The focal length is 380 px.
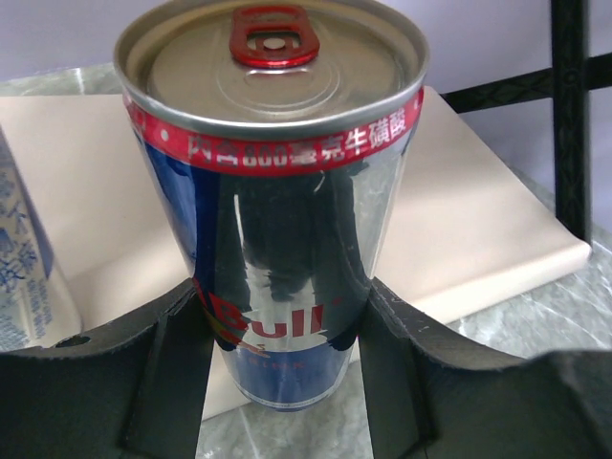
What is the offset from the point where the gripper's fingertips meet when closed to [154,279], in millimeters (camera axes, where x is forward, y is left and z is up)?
(57, 77, -9)

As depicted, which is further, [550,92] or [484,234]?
[550,92]

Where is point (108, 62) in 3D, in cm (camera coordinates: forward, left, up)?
(36.7, 19.4, 16.8)

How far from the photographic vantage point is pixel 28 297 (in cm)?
12.0

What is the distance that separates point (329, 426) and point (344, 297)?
0.144m

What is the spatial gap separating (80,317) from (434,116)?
1.199 ft

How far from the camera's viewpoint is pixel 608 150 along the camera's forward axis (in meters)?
0.385

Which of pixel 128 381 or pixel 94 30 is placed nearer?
pixel 128 381

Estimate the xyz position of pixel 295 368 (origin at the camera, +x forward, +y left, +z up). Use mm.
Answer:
(116, 3, -43)

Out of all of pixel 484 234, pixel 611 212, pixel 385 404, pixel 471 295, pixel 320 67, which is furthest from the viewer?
pixel 611 212

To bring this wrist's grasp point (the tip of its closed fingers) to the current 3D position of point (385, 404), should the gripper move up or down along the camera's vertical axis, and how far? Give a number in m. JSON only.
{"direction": "down", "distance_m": 0.026}

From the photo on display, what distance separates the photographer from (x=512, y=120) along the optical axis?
1.389 ft

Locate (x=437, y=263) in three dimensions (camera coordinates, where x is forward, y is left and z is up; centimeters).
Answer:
(26.5, -9.4, -2.2)

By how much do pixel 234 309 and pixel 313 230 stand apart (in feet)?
0.120

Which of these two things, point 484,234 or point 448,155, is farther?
point 448,155

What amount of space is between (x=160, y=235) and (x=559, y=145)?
33.2 centimetres

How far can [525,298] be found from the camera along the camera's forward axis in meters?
0.299

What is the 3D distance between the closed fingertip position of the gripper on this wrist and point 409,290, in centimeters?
12.2

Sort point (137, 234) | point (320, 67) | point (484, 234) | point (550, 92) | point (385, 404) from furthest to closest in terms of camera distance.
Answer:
point (550, 92) > point (484, 234) > point (137, 234) > point (385, 404) > point (320, 67)

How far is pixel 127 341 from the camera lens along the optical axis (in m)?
0.075

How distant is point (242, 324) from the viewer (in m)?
0.097

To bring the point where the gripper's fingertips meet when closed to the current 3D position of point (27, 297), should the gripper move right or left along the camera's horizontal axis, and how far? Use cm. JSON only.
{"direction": "left", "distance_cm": 8.4}

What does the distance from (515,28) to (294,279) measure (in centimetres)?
43.0

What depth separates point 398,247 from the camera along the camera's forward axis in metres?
0.266

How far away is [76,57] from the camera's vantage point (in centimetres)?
34.8

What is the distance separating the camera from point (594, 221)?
394 mm

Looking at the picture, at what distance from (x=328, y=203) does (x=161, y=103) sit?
0.093 ft
